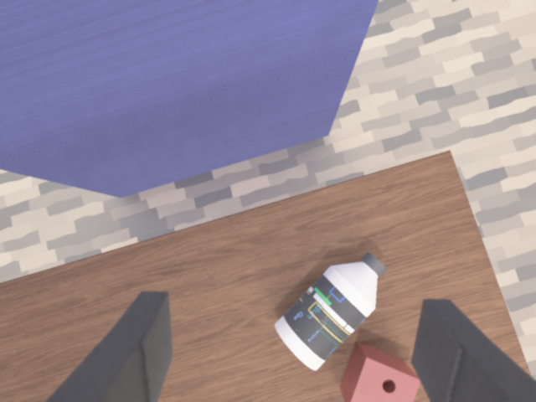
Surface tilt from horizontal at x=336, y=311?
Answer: 2 deg
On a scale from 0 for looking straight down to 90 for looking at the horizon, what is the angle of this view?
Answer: 7 deg
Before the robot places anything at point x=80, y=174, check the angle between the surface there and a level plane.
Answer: 90 deg
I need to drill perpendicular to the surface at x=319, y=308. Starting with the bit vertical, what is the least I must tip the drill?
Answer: 28 deg
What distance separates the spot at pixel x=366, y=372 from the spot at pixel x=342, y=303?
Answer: 78 mm
